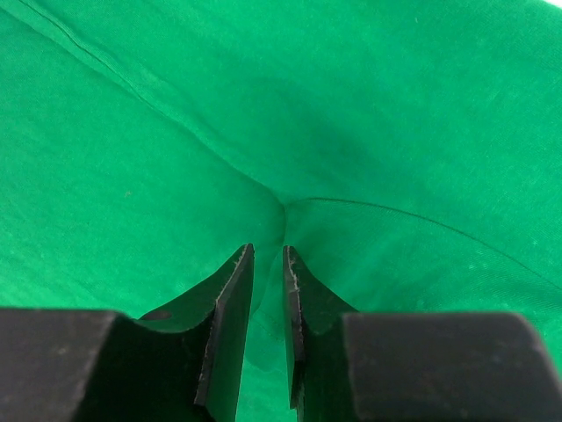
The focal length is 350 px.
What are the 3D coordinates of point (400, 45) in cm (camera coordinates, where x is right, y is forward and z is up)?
(5.2, 14.9, 7.5)

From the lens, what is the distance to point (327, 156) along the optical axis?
0.164 meters

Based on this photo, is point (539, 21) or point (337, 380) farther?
point (539, 21)

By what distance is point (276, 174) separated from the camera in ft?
0.562

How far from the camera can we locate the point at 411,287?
16.8 centimetres

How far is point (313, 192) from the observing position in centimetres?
16.9

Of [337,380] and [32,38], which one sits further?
[32,38]

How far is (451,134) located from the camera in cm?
15.2

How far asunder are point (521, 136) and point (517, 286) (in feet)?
0.223

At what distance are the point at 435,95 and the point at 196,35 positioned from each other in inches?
4.54

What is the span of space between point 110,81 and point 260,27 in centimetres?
8.5

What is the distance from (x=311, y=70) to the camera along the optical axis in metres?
0.159

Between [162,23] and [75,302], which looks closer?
[162,23]

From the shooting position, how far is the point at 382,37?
0.492ft

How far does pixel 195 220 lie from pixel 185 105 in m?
0.059

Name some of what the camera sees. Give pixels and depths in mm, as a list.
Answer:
- cloth (175, 132): 178 mm

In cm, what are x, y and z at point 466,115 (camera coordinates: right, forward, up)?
(8.1, 14.9, 4.4)

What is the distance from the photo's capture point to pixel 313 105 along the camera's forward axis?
0.161 metres
